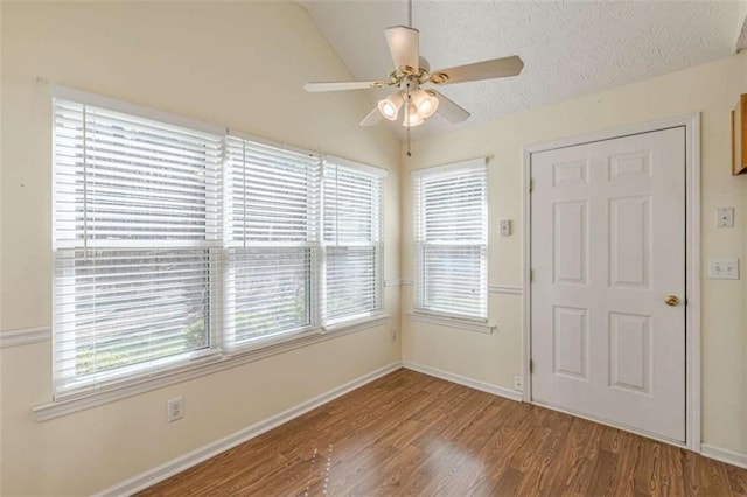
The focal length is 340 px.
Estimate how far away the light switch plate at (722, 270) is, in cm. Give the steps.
Opposite edges: (708, 269), (739, 269)
Actual size ≈ 19.0 cm
Size in pixels = 739 − 708 = 31 px
Depth = focal length × actual size ÷ size in pixels = 340 × 19.0 ÷ 31 = 208.4 cm
